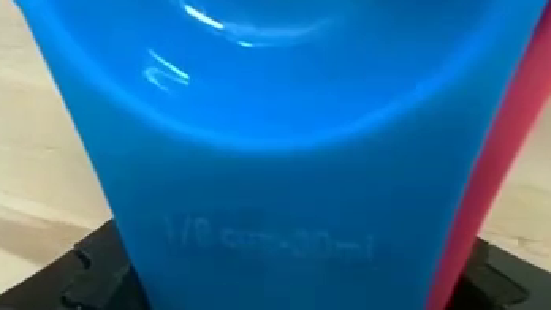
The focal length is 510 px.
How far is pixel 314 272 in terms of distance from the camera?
6.7 cm

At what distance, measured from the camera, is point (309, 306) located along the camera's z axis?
70 mm

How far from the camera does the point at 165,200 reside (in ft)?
0.208

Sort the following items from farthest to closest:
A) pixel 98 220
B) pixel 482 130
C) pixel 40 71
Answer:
pixel 98 220 > pixel 40 71 > pixel 482 130

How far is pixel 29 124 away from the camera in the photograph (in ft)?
0.508

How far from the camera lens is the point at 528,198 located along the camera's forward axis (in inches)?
5.27

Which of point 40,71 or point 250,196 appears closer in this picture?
point 250,196

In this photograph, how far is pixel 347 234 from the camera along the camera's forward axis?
0.063 metres

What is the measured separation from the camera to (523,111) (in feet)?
0.179

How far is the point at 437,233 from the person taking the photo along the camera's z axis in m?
0.063

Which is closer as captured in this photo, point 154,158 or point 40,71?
point 154,158

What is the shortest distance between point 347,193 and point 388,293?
1.7cm

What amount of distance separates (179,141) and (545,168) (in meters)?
0.103

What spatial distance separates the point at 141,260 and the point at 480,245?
0.049 metres

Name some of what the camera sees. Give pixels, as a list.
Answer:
- blue cup [293, 35]

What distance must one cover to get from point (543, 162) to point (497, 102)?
86mm

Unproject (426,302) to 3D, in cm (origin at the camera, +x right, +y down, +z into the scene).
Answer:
(1.9, 1.9, 7.0)

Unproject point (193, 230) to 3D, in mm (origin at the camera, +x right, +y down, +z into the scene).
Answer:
(-10, 9, 65)
